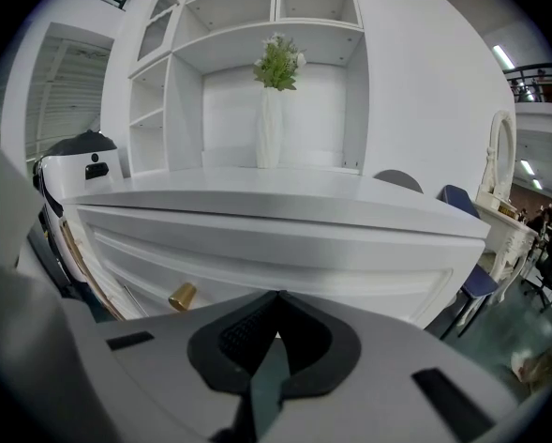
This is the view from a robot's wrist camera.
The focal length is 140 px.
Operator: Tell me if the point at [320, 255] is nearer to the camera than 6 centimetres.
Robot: Nope
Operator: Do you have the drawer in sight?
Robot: Yep
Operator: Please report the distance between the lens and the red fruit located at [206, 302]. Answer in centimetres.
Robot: Can't see any red fruit
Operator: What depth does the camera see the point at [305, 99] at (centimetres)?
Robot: Approx. 49 centimetres
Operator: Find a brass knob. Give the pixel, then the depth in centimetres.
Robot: [181, 297], 11 centimetres
